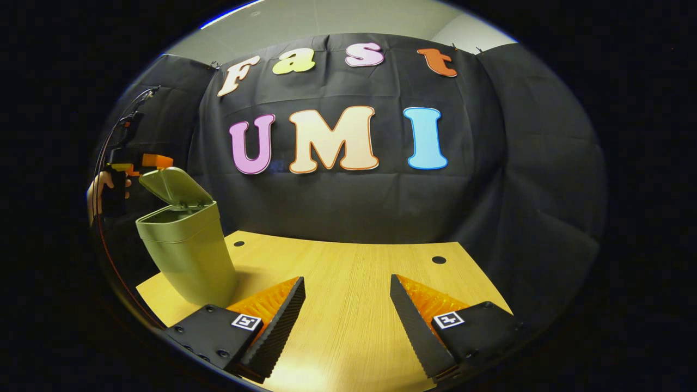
Q: What's the as-the-crow-flies distance from point (236,219) to point (368,219), in inches? Just the number.
A: 26.3
Q: is point (368,219) more distant from the lens than point (307,317)
Write 1 for yes and 0 for no.
A: 1
Q: From the viewpoint of this shot, is point (236,219) under 47 inches away? Write 1 for yes and 0 for no.
A: 1
